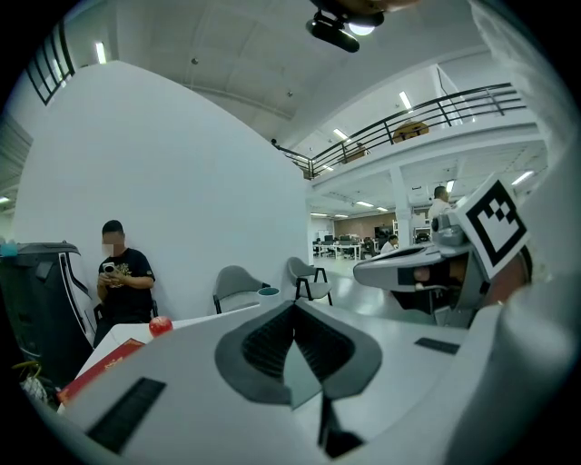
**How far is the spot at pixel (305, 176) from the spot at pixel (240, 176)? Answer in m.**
3.29

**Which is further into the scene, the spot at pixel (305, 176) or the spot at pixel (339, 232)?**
spot at pixel (339, 232)

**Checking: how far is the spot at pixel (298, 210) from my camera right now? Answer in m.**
1.84

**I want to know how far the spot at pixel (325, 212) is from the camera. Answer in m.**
6.36

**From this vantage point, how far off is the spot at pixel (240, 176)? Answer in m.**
1.36

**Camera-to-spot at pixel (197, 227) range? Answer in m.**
1.09

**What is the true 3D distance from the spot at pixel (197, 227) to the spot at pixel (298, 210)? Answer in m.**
1.22

